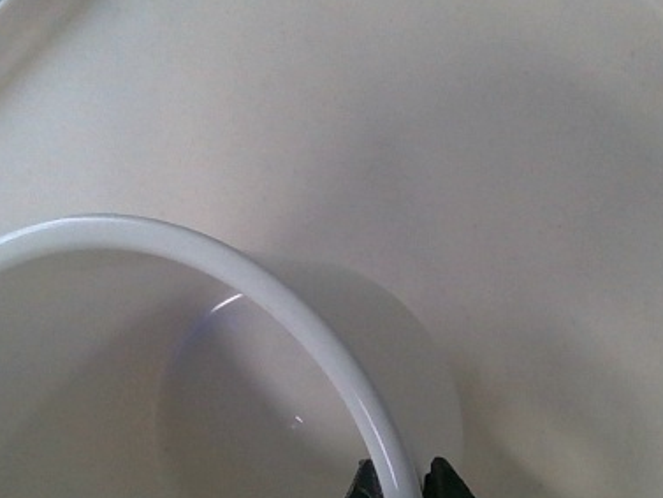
The spot at pixel (271,282) and the spot at pixel (81,118): which of them is farther from the lens? spot at pixel (81,118)
i need the depth for the spot at pixel (199,6)
In mm, please. Digits only. 228
Distance of the spot at pixel (384,474) from the lens, in mm? Digits only. 83
How far does the camera sit from the spot at pixel (393,146), in mm? Digits only. 206
